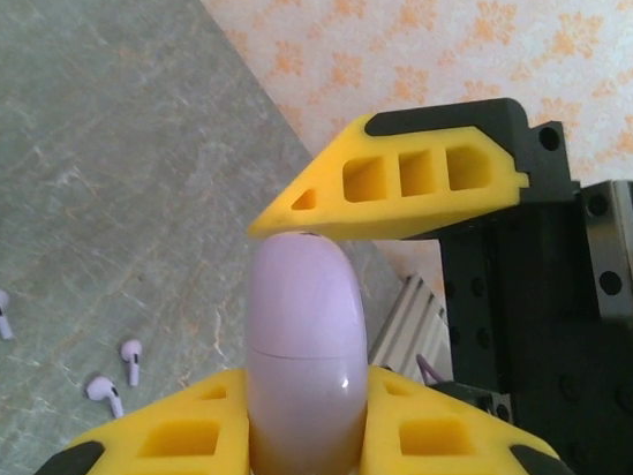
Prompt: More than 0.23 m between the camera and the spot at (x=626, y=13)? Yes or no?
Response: Yes

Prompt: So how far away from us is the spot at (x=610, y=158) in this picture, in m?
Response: 0.566 m

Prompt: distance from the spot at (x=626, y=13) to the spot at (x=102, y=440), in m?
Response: 0.637 m

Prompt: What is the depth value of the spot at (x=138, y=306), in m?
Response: 0.362 m

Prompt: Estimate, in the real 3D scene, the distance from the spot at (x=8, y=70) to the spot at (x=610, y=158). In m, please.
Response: 0.654 m

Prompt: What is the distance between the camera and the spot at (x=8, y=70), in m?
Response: 0.365 m

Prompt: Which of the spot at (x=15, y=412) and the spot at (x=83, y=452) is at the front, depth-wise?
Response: The spot at (x=83, y=452)

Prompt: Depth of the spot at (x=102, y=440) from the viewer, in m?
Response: 0.063 m

